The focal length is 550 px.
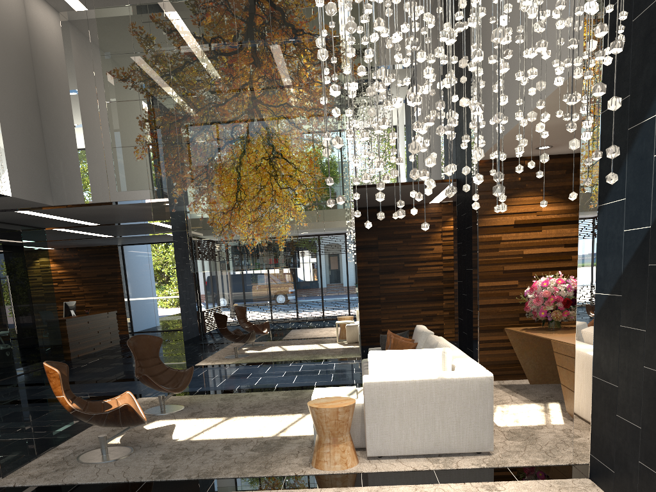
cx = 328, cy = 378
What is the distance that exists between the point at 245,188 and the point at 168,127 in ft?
4.15

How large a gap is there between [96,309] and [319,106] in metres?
12.8

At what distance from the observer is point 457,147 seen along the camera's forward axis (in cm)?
796

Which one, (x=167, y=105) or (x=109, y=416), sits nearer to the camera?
(x=109, y=416)

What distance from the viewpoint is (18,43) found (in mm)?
7777

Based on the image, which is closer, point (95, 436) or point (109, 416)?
point (109, 416)

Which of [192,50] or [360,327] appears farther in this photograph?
[360,327]

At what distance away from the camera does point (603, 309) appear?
11.6ft

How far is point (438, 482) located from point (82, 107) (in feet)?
25.4

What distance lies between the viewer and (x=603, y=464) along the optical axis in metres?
3.66

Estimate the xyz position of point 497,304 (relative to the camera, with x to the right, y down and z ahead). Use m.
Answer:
(2.19, -0.96, 7.14)

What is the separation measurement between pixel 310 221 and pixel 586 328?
4.54 metres

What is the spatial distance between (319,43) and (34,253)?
10.5 meters

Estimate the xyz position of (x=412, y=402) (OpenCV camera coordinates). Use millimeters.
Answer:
(679, 191, 4421)

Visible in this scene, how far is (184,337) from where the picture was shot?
8.79 metres

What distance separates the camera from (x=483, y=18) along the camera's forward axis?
244 inches

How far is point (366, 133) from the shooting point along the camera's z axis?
8.80 ft

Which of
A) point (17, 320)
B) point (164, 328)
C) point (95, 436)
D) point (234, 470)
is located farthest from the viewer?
point (164, 328)

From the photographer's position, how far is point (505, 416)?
5.62 meters

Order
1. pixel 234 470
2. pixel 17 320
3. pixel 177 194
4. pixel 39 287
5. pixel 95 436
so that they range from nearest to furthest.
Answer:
pixel 234 470
pixel 95 436
pixel 177 194
pixel 17 320
pixel 39 287

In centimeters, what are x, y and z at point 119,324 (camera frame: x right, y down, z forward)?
(-670, -174, 1774)

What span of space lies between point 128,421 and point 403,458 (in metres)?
2.44

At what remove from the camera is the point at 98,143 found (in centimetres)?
829
